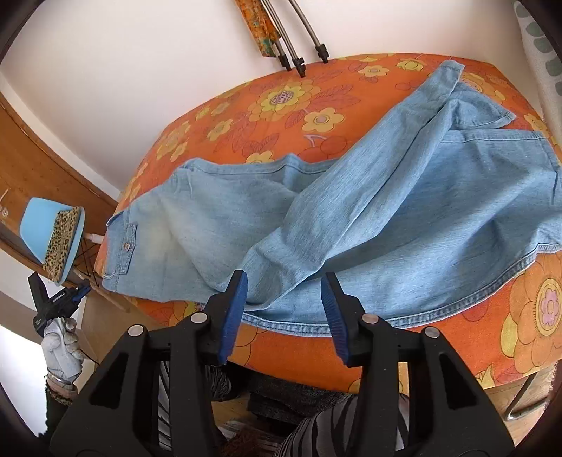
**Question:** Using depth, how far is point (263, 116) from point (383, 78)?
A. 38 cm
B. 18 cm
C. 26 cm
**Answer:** C

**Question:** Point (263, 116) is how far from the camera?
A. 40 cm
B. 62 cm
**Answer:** A

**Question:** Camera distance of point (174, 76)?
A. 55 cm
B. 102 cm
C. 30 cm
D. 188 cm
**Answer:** A

